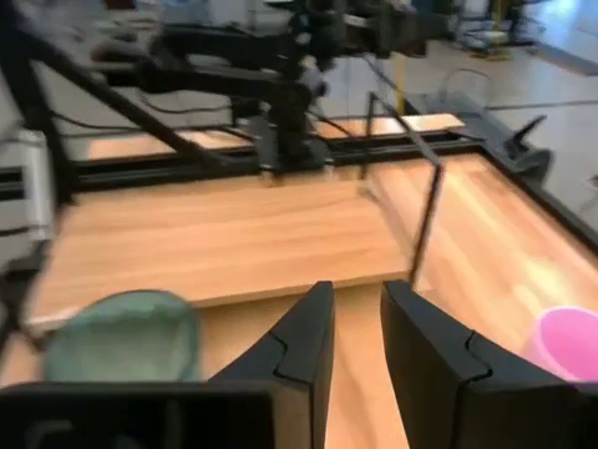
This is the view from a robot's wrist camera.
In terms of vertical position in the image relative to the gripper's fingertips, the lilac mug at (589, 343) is further down.
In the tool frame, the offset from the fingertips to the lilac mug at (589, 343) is 8.7 inches right, 6.4 inches down and 7.8 inches forward.
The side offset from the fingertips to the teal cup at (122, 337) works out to 8.3 inches left.
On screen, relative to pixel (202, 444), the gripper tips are higher.
